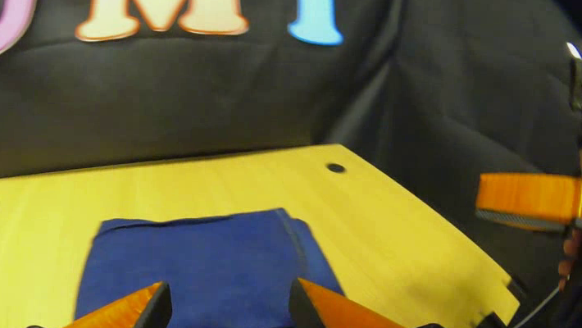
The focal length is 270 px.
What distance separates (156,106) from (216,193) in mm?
245

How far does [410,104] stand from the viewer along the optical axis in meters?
0.694

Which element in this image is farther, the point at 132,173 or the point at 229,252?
the point at 132,173

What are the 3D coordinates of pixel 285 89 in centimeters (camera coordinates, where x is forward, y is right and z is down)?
(61.6, -0.7, -20.4)

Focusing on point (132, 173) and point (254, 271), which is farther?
point (132, 173)

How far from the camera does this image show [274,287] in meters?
0.295

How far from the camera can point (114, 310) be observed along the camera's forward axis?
82 mm

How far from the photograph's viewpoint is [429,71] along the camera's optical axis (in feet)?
2.118

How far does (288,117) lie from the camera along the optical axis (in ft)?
2.175

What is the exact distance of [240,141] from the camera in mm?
639

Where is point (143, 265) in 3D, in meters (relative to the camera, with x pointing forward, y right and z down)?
(0.283, -0.189, 0.153)

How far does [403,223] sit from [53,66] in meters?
0.789

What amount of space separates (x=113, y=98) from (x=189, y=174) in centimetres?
24.9

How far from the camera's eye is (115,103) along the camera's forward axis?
0.429m

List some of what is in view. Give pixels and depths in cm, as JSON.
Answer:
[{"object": "dark blue jeans", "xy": [206, 282], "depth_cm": 28.2}, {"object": "yellow wooden table", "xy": [17, 248], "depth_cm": 22.3}]

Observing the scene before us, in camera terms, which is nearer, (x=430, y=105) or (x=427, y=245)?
(x=427, y=245)

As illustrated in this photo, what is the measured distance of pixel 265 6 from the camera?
0.482 meters

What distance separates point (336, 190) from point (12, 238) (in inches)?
26.12
